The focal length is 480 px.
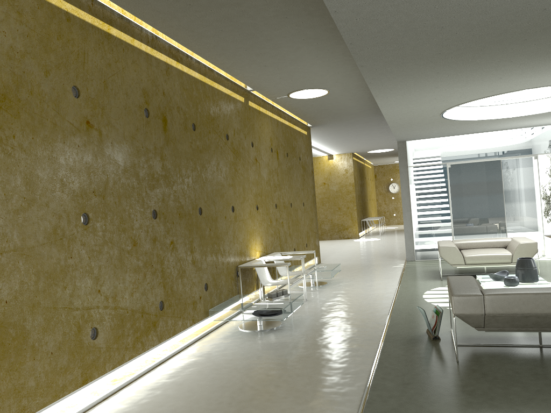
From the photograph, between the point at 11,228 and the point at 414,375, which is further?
the point at 414,375

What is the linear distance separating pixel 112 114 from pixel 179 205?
1.34m

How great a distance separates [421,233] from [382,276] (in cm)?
235

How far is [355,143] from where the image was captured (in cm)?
1541

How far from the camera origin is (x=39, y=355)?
3.20 metres

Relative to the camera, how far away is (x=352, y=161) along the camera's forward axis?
59.8 feet

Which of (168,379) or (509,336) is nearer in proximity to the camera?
(168,379)

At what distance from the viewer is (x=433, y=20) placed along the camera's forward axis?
11.5ft

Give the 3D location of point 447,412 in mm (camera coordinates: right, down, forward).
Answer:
(1127, 1349, 3119)

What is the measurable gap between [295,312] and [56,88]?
4.14 m

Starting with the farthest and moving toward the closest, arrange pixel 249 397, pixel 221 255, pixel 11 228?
1. pixel 221 255
2. pixel 249 397
3. pixel 11 228

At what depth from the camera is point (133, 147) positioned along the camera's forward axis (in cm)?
443

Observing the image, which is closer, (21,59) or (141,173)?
(21,59)

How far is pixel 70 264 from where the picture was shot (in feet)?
11.6

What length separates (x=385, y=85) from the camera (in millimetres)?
5353

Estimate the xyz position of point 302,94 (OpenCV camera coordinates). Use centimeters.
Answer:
(48, -197, 836)

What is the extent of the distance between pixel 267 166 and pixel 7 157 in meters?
5.39

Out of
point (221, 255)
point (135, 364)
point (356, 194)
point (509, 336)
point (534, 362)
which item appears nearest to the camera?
point (534, 362)

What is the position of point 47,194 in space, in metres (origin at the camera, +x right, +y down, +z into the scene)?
(-1.61, -0.08, 3.38)

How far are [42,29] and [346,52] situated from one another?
12.1 feet

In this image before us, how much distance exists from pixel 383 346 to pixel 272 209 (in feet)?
13.1

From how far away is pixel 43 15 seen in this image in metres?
3.47

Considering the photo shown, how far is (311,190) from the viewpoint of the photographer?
11.2 m
